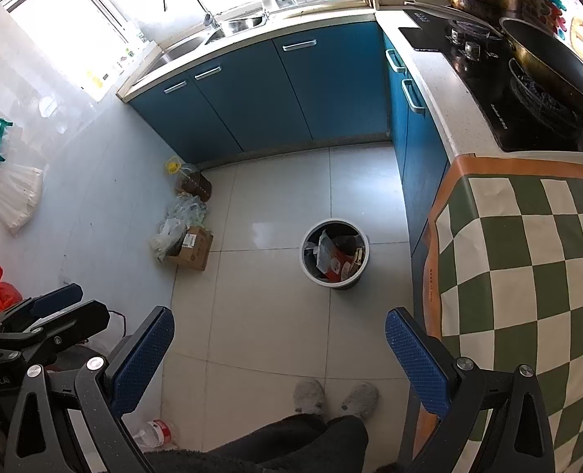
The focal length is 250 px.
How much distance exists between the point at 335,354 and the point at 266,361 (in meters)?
0.314

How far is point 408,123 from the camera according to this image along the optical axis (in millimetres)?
694

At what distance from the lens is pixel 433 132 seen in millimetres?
444

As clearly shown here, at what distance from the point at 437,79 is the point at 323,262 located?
69.6 centimetres

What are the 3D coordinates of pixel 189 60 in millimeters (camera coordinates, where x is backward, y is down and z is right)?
(-839, -754, -427)

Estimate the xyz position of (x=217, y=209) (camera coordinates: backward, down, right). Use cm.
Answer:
(-146.5, -16.1, -43.8)

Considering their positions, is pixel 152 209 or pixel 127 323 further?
pixel 152 209

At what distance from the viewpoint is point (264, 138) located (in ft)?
4.307

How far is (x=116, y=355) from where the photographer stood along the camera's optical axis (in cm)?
7.0

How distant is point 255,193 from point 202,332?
0.807 metres

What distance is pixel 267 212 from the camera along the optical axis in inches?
52.83

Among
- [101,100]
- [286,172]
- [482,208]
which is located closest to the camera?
[482,208]

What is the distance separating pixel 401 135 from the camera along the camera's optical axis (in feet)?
2.832

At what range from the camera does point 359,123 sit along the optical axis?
3.789 feet

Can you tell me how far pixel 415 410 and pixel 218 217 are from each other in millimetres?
1349

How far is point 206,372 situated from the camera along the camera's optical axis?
109.9 cm

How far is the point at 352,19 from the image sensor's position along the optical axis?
25.46 inches

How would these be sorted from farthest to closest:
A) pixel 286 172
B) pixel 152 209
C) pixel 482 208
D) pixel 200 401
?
pixel 286 172
pixel 152 209
pixel 200 401
pixel 482 208

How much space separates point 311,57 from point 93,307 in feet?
3.466

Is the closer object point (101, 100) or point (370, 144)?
point (101, 100)

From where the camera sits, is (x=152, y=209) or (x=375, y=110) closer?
(x=375, y=110)

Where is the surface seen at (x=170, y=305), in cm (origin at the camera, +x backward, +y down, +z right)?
(-130.6, 39.9, -68.5)

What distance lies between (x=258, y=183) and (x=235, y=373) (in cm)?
102.7
